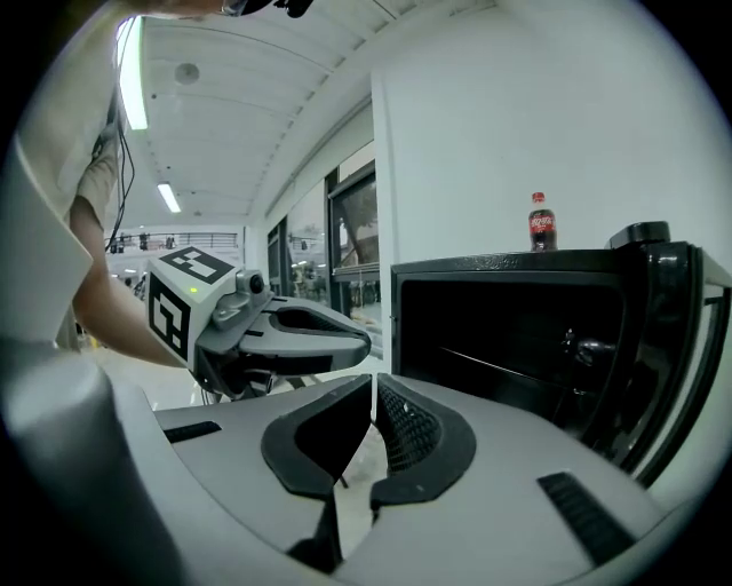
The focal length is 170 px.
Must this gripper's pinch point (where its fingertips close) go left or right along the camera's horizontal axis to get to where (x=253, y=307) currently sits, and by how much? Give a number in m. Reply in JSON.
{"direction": "left", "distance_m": 0.101}

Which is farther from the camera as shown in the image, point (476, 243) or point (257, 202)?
point (257, 202)

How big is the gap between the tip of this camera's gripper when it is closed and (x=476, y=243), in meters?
0.600

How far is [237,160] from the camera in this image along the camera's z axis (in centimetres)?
174.7

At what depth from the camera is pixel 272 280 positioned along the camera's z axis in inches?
122.46

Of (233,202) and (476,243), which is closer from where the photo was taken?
(476,243)

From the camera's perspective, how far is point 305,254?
206.3 centimetres

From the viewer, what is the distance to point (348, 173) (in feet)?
4.481

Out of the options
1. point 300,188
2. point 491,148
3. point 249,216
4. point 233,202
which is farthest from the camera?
point 249,216

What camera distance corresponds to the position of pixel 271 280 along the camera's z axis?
316.5cm

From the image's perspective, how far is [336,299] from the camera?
1666mm

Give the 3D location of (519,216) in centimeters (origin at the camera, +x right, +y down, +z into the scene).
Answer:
(45.5, -23.7, 41.8)

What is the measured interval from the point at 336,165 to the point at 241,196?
2628mm

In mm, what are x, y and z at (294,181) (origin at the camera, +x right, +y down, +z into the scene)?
(-1102, -1556, 2045)

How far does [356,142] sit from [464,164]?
114.2 centimetres

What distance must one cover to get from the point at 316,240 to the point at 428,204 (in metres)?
1.502

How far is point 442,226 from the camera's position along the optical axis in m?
0.612

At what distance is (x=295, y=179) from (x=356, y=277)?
1826 mm

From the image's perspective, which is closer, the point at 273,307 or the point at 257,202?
the point at 273,307

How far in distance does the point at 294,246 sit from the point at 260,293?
2.485m

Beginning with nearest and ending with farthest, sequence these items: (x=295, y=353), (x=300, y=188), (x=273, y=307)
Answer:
(x=295, y=353) → (x=273, y=307) → (x=300, y=188)

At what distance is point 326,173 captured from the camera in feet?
4.885

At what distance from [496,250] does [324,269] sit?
146.1cm

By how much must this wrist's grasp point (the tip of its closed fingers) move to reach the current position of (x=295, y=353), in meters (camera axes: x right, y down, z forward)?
(-0.049, -0.010, 0.008)

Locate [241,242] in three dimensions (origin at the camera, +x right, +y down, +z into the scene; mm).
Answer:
(-3248, -1257, 3577)

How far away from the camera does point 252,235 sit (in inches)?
131.58
